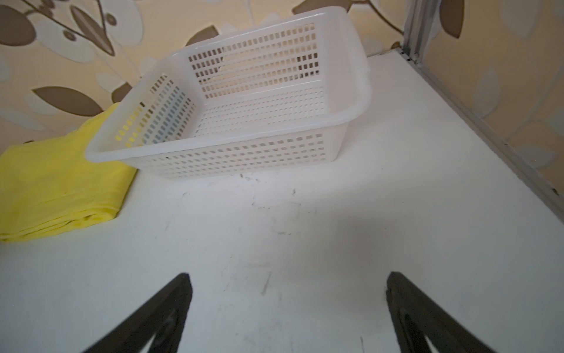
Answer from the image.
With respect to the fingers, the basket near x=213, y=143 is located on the left.
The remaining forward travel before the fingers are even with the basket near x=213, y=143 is 14.6 centimetres.
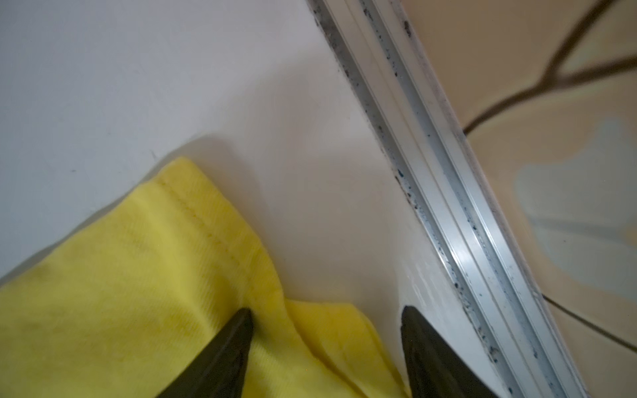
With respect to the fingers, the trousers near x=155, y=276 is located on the left.
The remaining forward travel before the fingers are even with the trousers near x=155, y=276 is 0.7 centimetres.
